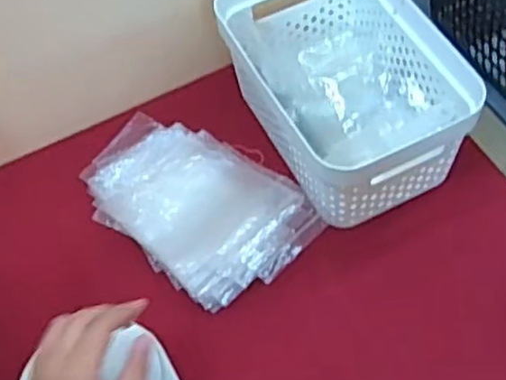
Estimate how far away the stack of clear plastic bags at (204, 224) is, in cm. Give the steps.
Endpoints: (115, 136), (280, 272)
Actual span ~ 21.3 cm
Apparent span = sqrt((280 - 115)**2 + (272 - 136)**2) = 214 px
Focal length ~ 670 px
Distance from the camera = focal length * actual span / apparent span = 670 * 21.3 / 214 = 66.7 cm
